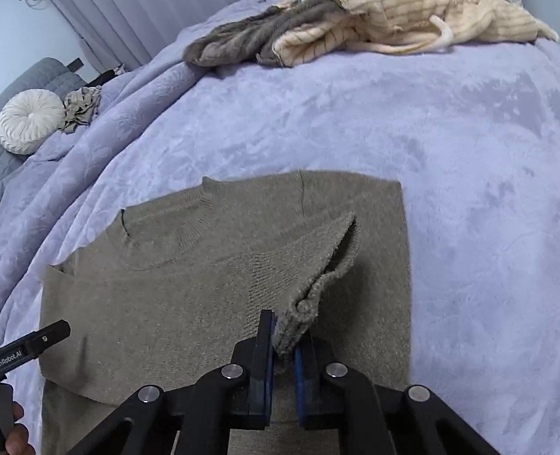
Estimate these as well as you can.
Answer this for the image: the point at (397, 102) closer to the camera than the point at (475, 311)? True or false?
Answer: False
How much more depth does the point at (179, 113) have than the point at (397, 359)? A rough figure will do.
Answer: 30cm
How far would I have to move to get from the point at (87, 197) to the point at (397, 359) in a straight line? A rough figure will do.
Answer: 52cm
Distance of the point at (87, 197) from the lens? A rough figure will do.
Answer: 40cm
